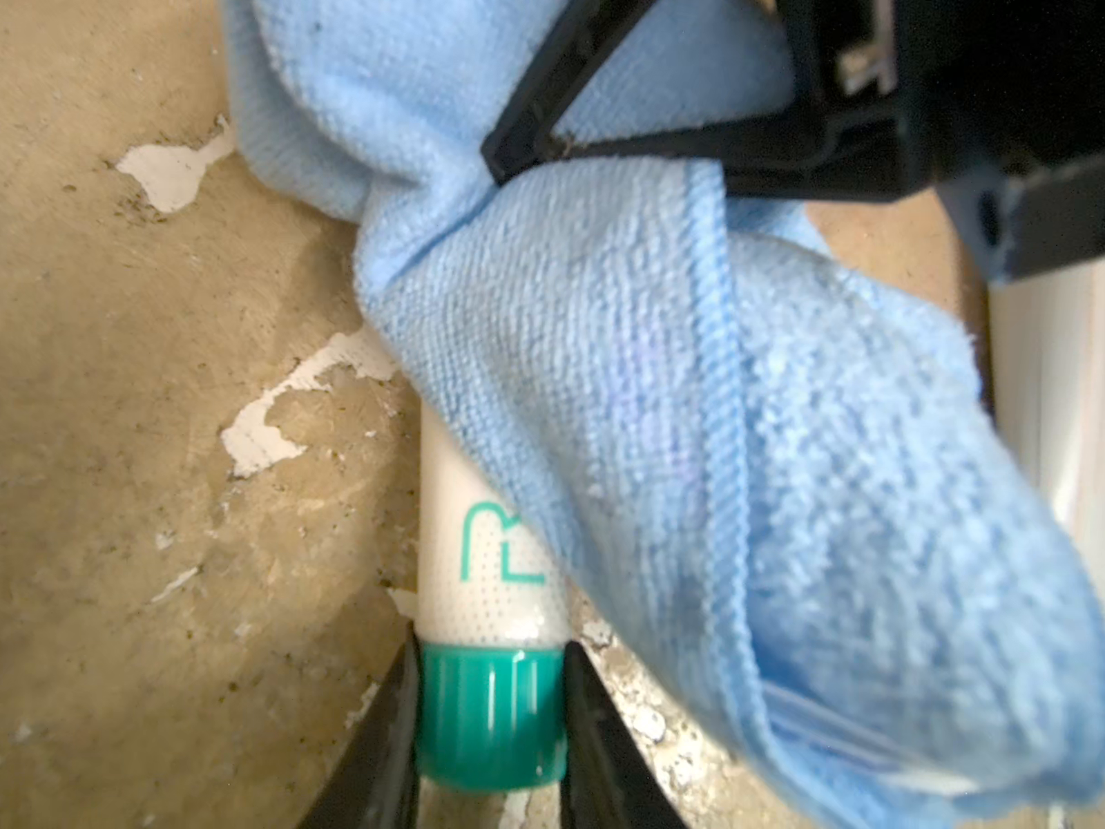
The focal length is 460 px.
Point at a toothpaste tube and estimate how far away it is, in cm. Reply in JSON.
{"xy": [484, 545], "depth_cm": 8.0}
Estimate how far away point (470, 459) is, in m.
0.09
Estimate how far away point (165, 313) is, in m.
0.11
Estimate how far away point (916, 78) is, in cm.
6.6
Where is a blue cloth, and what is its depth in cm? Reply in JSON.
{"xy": [697, 395], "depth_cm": 6.2}
